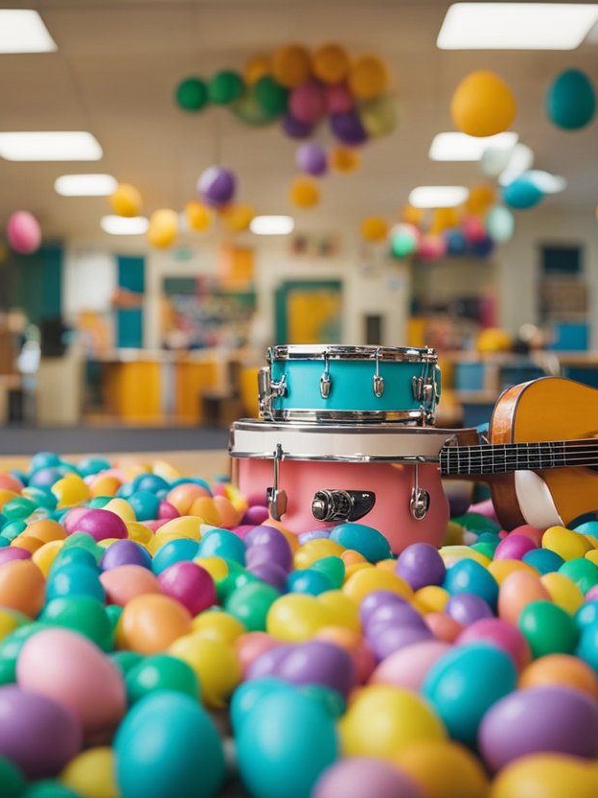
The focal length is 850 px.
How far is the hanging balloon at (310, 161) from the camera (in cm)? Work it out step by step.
Edges: (312, 141), (312, 176)
Physical size ≈ 23.7 cm
Apparent size = 176 - 141 = 35 px
Depth = focal length · physical size / apparent size = 850 · 23.7 / 35 = 575.6 cm
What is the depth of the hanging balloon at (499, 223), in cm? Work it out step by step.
Edges: (499, 204), (499, 243)
Physical size ≈ 34.4 cm
Apparent size = 243 - 204 = 39 px
Depth = focal length · physical size / apparent size = 850 · 34.4 / 39 = 749.7 cm
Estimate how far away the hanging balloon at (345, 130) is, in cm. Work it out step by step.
Edges: (341, 112), (355, 146)
Physical size ≈ 21.6 cm
Apparent size = √((355 - 341)² + (146 - 112)²) = 37 px
Depth = focal length · physical size / apparent size = 850 · 21.6 / 37 = 496.2 cm
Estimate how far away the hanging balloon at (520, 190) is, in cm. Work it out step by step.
Edges: (505, 205), (537, 184)
Physical size ≈ 27.2 cm
Apparent size = √((537 - 505)² + (205 - 184)²) = 38 px
Depth = focal length · physical size / apparent size = 850 · 27.2 / 38 = 608.4 cm
